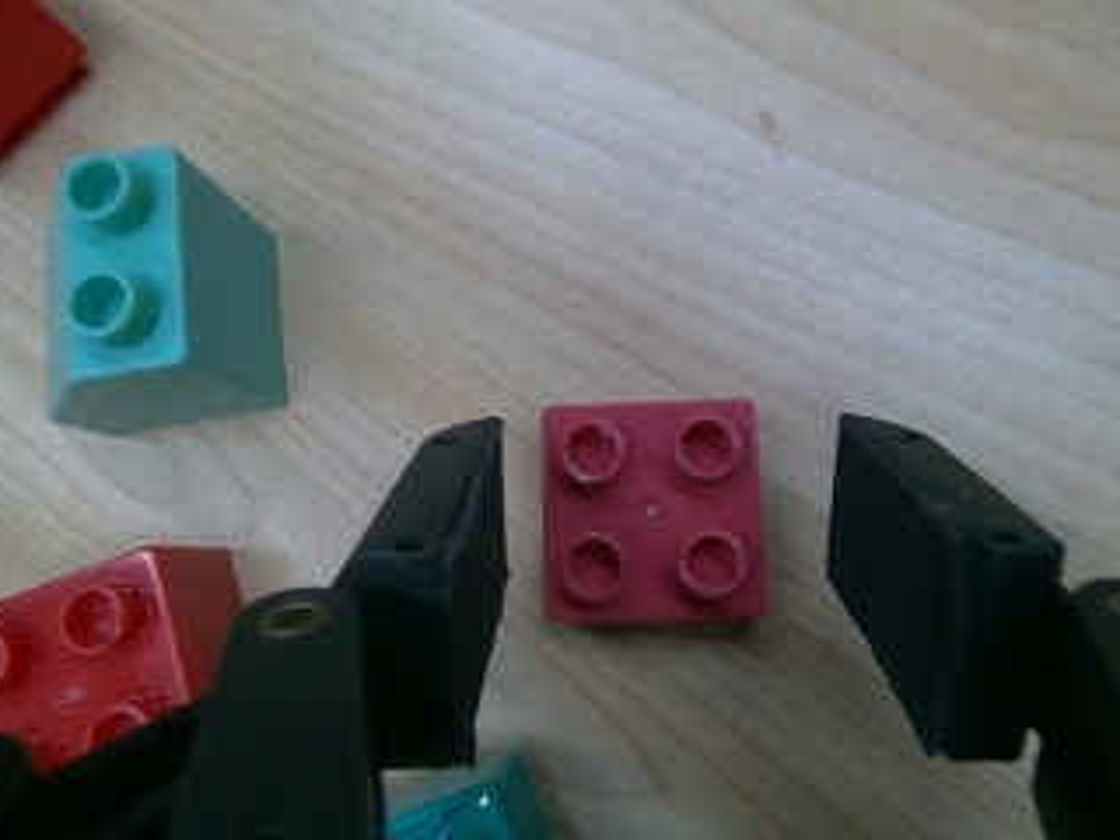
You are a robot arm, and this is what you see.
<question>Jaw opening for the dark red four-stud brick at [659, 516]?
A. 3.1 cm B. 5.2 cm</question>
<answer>A</answer>
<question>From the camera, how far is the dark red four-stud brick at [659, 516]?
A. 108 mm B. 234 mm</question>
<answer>A</answer>
